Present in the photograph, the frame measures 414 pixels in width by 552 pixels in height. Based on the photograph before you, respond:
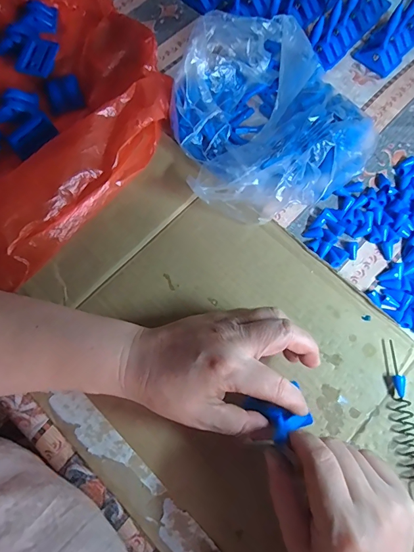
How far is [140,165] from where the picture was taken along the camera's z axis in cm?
35.0

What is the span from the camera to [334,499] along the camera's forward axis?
0.206 metres

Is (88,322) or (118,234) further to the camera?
(118,234)

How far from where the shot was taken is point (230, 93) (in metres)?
0.381

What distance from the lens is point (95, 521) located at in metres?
0.249

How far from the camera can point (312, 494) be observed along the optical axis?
0.700ft

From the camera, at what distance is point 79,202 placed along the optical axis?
325mm

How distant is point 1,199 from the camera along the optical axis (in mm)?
322

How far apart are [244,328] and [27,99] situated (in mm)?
325

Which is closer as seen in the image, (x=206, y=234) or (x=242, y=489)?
(x=242, y=489)

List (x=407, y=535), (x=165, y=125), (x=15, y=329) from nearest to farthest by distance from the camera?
(x=407, y=535) < (x=15, y=329) < (x=165, y=125)

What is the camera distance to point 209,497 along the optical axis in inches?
10.88

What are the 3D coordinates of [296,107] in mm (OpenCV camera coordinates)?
(90, -170, 378)

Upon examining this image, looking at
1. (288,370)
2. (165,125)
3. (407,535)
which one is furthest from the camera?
(165,125)

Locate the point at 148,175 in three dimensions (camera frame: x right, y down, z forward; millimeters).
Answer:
(-56, -96, 355)

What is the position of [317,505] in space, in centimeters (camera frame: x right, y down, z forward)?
(6.2, 12.8, 21.0)

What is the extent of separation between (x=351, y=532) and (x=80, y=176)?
320 millimetres

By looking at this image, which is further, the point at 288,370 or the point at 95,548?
the point at 288,370

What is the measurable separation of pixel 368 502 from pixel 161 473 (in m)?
0.146

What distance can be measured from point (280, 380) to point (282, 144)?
0.726 feet

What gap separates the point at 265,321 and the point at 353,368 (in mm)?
104

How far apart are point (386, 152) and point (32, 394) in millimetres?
403

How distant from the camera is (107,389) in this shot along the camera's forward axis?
26.4cm
